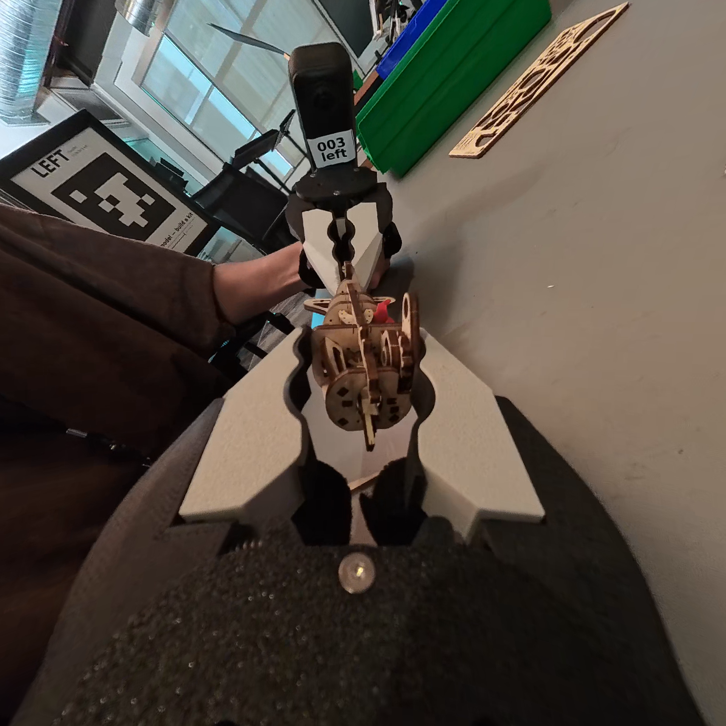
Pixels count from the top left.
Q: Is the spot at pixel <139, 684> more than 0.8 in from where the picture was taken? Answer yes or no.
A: Yes.
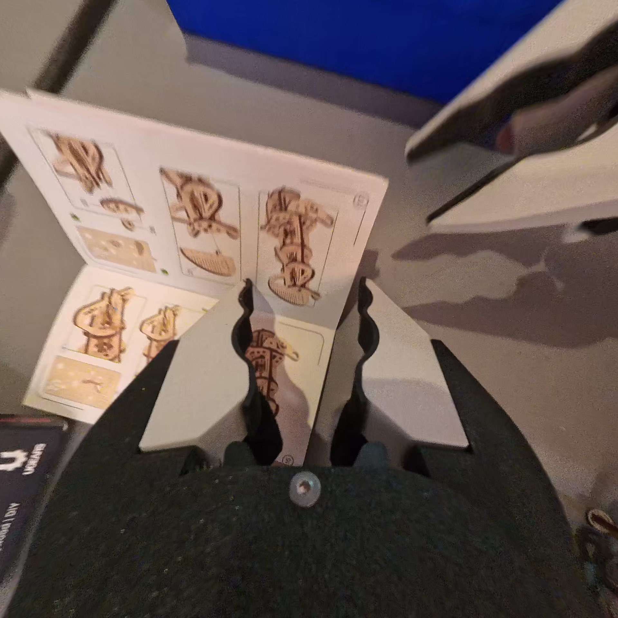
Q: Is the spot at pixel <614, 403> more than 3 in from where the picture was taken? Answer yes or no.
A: Yes.
